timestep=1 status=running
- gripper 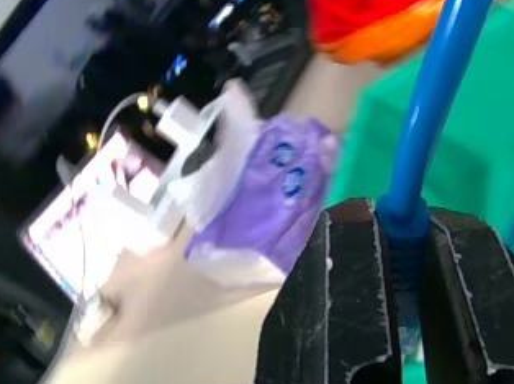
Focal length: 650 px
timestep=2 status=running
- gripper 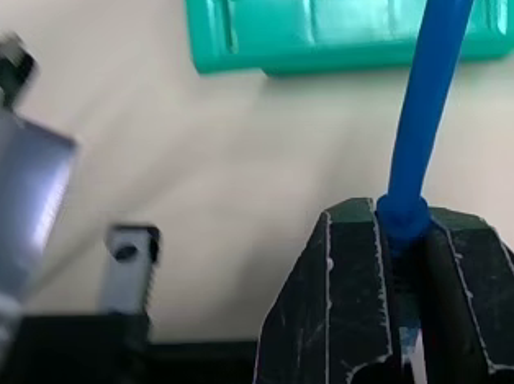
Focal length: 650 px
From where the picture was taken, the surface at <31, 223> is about 10 centimetres away.
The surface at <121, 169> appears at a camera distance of 25 centimetres.
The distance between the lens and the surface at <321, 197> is 20 centimetres.
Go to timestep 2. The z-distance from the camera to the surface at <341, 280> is 8 centimetres.
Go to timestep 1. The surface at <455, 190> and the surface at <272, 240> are 15 centimetres apart.
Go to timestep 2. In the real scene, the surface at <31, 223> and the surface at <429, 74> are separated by 6 centimetres, point to point.
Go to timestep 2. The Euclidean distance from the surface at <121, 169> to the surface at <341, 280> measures 18 centimetres.
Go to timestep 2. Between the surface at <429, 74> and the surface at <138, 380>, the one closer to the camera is the surface at <429, 74>.
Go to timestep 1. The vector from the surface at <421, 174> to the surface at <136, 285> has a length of 65 centimetres.
